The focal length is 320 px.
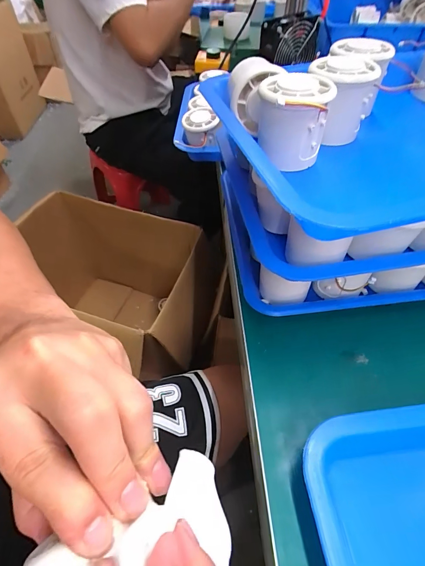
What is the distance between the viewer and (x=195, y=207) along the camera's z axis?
0.939 metres

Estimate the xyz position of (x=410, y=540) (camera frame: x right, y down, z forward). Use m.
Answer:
(0.140, 0.182, 0.228)

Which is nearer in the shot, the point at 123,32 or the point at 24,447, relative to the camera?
the point at 24,447

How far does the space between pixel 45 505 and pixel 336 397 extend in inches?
9.36

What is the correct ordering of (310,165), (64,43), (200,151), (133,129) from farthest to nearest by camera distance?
1. (133,129)
2. (64,43)
3. (200,151)
4. (310,165)

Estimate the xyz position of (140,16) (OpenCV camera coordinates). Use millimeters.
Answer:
(-150, -557, 675)

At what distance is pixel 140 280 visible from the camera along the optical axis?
1.148m

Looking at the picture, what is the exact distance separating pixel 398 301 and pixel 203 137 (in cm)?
34.8

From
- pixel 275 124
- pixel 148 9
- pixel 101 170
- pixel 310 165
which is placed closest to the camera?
pixel 275 124

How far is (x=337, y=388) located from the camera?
0.286 meters

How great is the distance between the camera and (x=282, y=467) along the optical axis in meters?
0.247

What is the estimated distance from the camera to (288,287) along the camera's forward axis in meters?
0.319

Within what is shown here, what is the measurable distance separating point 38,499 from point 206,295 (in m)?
0.803

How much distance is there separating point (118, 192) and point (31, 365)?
1129mm

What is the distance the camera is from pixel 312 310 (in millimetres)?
305

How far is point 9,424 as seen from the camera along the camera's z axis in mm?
130

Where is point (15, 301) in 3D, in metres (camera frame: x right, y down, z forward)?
(-0.131, 0.013, 0.214)

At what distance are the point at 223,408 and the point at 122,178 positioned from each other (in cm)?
87.4

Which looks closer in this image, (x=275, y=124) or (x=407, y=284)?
(x=275, y=124)

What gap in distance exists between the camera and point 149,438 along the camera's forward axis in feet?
0.492

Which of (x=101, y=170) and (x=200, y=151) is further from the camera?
(x=101, y=170)

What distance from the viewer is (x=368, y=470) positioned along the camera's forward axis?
0.242 m

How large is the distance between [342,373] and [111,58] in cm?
87.8
